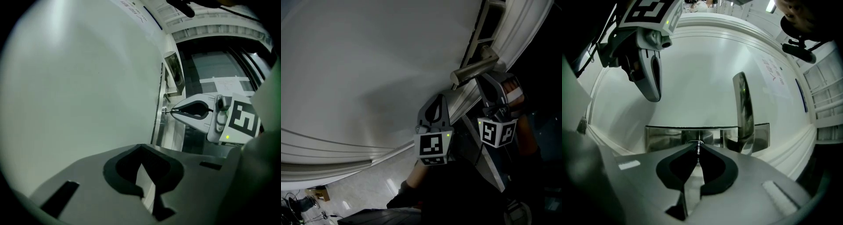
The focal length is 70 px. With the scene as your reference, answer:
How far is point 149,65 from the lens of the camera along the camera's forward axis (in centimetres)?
15.5

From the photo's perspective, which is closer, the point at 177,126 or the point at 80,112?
the point at 80,112

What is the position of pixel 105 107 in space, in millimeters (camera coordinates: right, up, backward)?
(-44, 5, -78)

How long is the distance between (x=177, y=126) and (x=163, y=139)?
8.3 centimetres

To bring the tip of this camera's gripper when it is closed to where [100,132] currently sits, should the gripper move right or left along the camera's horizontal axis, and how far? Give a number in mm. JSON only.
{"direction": "left", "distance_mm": 57}

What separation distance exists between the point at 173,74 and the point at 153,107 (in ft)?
0.31

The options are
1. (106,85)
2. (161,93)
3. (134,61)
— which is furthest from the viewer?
(161,93)

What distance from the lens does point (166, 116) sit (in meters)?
0.20

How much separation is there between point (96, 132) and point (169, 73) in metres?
0.34

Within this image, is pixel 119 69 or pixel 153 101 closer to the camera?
pixel 119 69

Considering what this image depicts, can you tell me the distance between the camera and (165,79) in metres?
0.20

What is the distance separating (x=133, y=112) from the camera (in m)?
0.11

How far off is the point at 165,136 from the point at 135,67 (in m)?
0.21

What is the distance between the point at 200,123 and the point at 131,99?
0.507 ft

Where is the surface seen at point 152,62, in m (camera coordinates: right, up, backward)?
(0.036, 0.146, -0.168)

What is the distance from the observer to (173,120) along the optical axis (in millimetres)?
219

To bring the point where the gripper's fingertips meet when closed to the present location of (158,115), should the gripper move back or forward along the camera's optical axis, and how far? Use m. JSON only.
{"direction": "forward", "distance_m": 0.063}

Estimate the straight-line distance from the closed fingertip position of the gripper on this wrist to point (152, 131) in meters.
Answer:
0.06

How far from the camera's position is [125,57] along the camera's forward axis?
9.8 centimetres

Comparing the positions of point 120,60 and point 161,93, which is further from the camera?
point 161,93

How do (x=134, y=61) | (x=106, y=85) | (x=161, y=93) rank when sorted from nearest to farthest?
(x=106, y=85), (x=134, y=61), (x=161, y=93)

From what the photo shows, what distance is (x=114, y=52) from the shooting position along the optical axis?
0.265 feet

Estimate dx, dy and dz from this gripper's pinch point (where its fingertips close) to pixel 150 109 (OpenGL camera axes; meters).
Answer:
(0.016, 0.060, -0.045)

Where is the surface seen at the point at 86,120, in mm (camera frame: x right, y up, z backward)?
(-59, -9, -61)

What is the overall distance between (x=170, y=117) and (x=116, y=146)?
20.0cm

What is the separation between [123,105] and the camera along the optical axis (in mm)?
100

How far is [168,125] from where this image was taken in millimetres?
214
